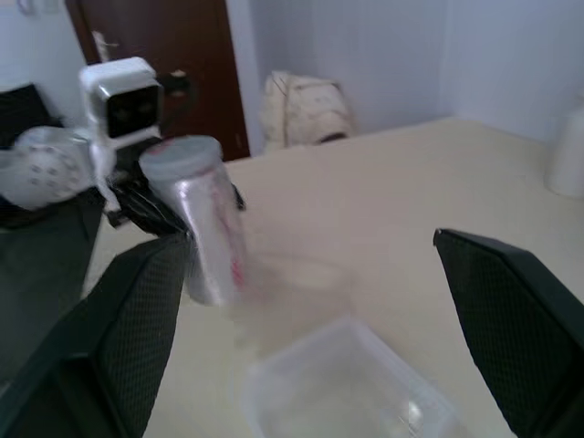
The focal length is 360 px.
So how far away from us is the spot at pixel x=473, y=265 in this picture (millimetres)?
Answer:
82 mm from the camera.
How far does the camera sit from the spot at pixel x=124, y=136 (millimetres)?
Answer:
It's roughly 244 mm from the lens.
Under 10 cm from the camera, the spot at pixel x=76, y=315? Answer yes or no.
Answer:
Yes
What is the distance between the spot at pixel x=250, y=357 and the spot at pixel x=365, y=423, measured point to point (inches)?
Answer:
Somewhere around 4.2 in.
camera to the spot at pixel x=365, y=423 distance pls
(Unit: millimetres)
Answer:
249 mm from the camera.
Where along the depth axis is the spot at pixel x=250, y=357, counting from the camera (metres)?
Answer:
Roughly 0.309 m from the viewpoint.
